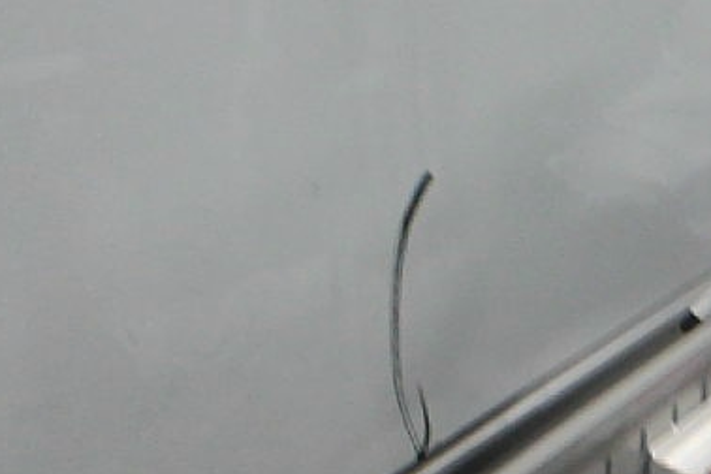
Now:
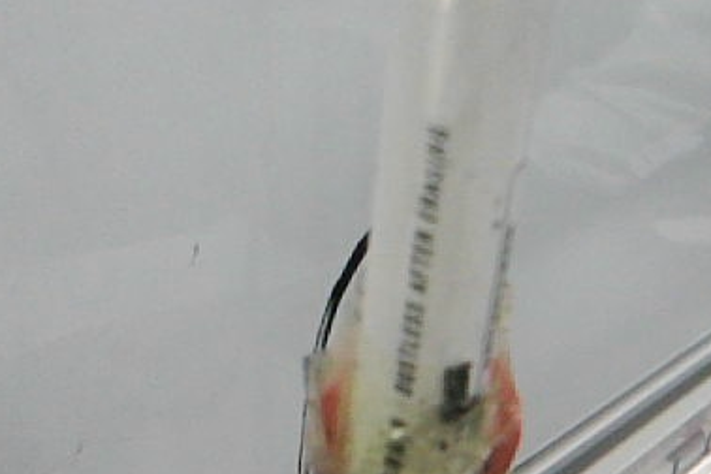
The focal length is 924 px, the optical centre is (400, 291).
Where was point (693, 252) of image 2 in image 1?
[681, 189]
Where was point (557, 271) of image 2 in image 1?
[568, 199]
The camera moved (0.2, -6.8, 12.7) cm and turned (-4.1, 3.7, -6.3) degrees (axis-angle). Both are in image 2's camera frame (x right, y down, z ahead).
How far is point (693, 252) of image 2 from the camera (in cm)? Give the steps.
Same point in image 1: (681, 189)
Lens distortion: small
With the camera's turn undone = (681, 189) rotated by (4.1, -3.7, 6.3) degrees = (632, 152)
Disparity in y = 152 - 252 = -100 px
Pixels from centre = 152 - 291 = -139 px
Depth = (focal length * move down - pixels from centre * move ahead) / disparity = (924 * (-6.8) - (-139) * 12.7) / (-100) = (-6283.2 - (-1765.3)) / (-100) = -4517.9 / (-100) = 45.2 cm
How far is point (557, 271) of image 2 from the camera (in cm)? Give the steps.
Same point in image 1: (568, 199)
Lens distortion: small
With the camera's turn undone = (568, 199) rotated by (4.1, -3.7, 6.3) degrees = (521, 149)
Disparity in y = 149 - 271 = -122 px
Pixels from centre = 149 - 291 = -142 px
Depth = (focal length * move down - pixels from centre * move ahead) / disparity = (924 * (-6.8) - (-142) * 12.7) / (-122) = (-6283.2 - (-1803.4)) / (-122) = -4479.8 / (-122) = 36.7 cm
